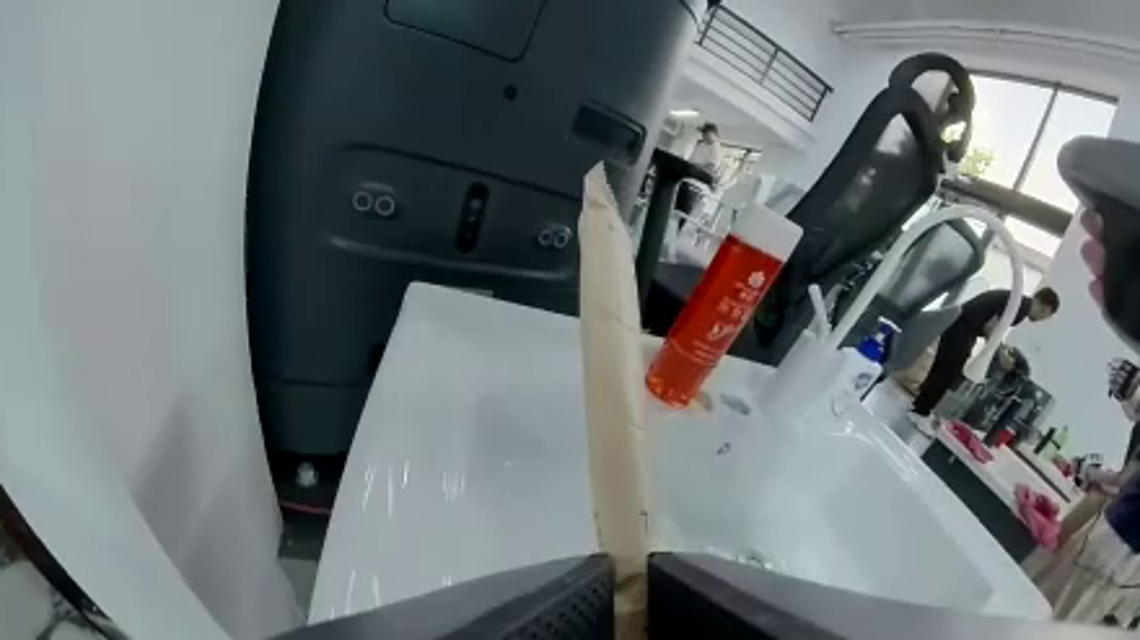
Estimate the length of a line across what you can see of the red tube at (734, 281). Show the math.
Real size ≈ 21.0 cm
Edges: (664, 403), (775, 213)
Size in the image = √((775 − 664)² + (403 − 213)²) = 220 px
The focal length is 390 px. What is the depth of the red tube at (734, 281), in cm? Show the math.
Distance = focal length × real size ÷ size in the image = 390 × 21.0 ÷ 220 = 37.2 cm
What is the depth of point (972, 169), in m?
3.381
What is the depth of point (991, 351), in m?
0.401
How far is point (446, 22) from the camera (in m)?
0.299
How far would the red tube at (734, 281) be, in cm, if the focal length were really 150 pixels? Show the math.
Distance = focal length × real size ÷ size in the image = 150 × 21.0 ÷ 220 = 14.3 cm
